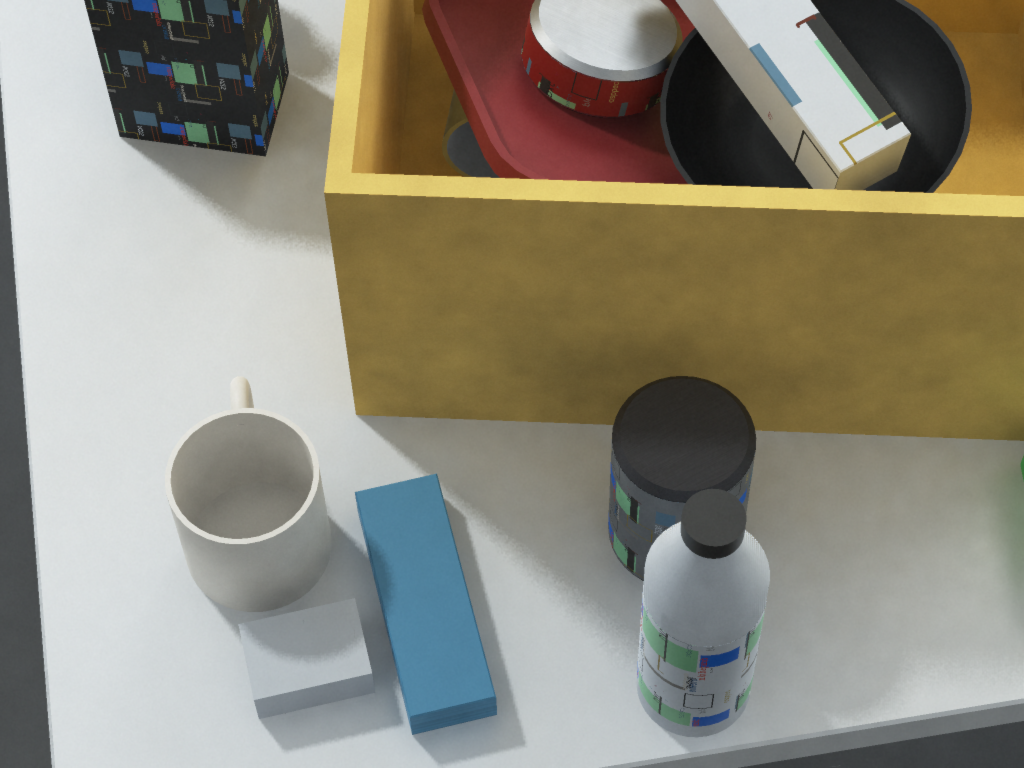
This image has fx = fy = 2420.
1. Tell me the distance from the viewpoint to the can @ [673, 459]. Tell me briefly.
The camera is separated from the can @ [673, 459] by 1.23 metres.
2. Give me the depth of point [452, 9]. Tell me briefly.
In this image, the depth of point [452, 9] is roughly 1.36 metres.
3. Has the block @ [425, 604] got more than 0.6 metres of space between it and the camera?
yes
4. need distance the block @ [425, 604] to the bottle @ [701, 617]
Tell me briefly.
Between the block @ [425, 604] and the bottle @ [701, 617], the distance is 0.19 metres.
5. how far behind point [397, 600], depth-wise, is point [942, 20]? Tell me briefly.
Point [942, 20] sits deeper in the scene than point [397, 600], by 0.21 metres.
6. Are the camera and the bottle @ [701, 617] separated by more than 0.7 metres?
yes
